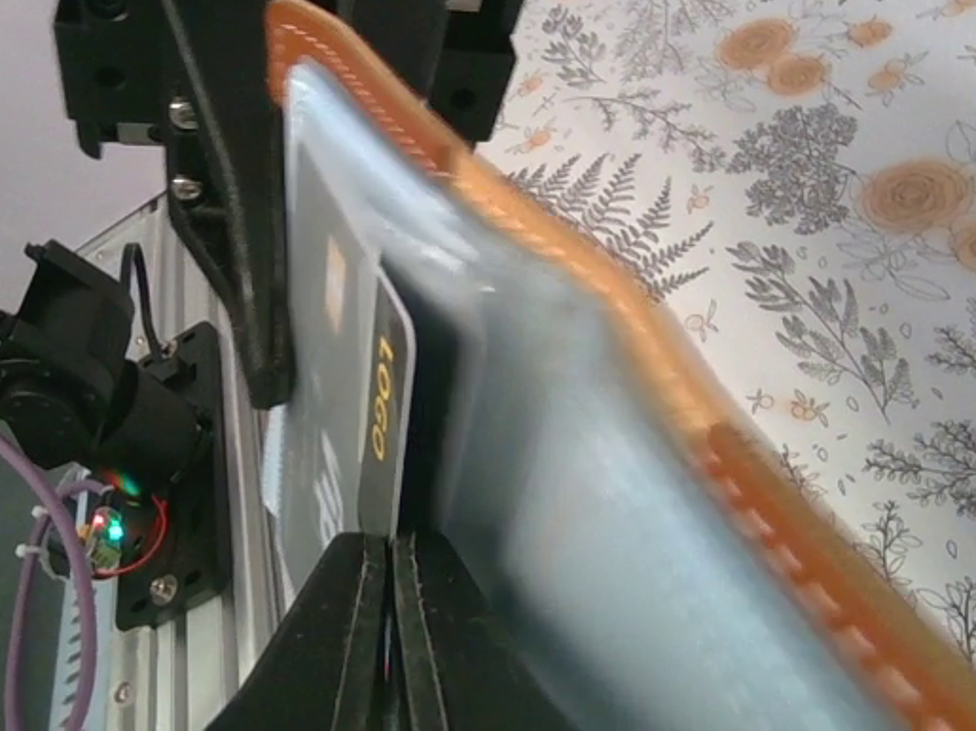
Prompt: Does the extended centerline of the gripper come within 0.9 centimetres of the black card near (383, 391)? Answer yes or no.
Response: No.

